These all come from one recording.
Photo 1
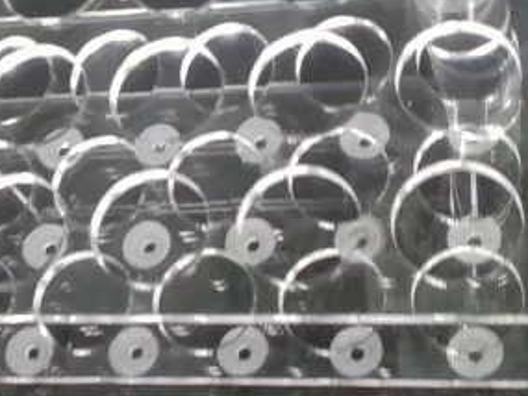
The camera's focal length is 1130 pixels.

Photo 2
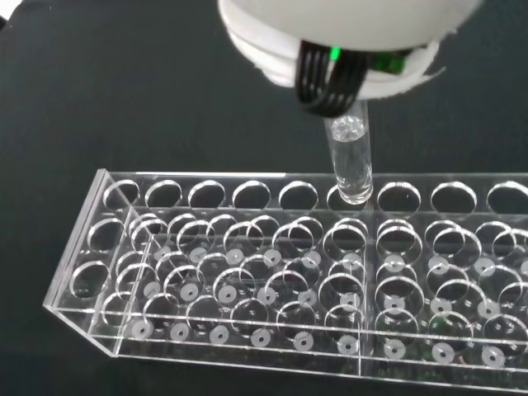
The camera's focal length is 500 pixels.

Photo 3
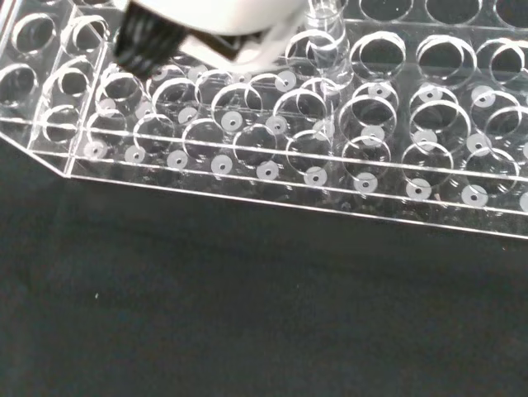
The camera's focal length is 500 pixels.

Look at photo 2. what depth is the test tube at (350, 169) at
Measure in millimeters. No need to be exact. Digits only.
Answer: 224
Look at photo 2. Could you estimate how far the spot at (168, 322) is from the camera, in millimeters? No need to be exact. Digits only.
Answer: 297
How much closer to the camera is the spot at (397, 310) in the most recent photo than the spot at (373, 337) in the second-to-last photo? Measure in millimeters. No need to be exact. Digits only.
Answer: 49
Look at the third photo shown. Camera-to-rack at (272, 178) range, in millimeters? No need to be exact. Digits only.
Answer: 251
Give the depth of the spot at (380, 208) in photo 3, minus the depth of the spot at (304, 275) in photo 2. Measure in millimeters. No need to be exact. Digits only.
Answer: -47
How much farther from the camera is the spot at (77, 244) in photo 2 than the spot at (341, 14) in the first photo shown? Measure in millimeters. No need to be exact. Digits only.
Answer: 44
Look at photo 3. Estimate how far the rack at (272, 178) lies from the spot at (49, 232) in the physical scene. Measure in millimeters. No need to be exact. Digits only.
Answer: 120
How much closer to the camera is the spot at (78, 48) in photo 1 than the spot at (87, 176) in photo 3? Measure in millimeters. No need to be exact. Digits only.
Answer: 46
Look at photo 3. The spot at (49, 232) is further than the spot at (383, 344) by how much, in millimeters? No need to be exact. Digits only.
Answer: 44
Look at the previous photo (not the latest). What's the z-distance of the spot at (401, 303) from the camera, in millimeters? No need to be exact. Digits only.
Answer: 270
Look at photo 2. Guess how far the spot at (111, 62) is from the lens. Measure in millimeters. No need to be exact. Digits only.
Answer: 449
